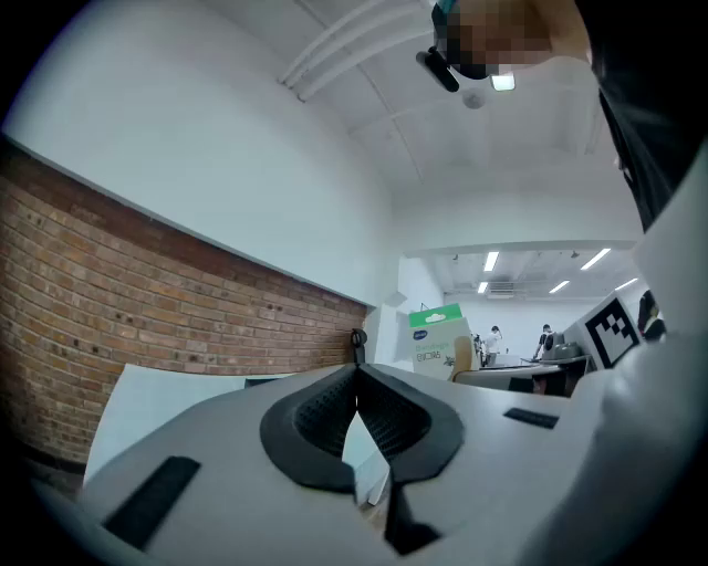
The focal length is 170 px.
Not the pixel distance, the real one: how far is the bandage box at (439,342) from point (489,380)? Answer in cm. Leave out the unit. 6.6
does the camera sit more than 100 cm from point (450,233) yep
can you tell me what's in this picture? it's a fisheye view past a black gripper in a white room with a brick wall, a green and white box, a black and white square marker, and a few people around.
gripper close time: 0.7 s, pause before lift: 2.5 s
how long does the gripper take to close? it takes 0.7 s to close.
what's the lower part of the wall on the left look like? it's covered in reddish-brown bricks with pale joints between them.
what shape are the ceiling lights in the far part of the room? they're long, thin strips.
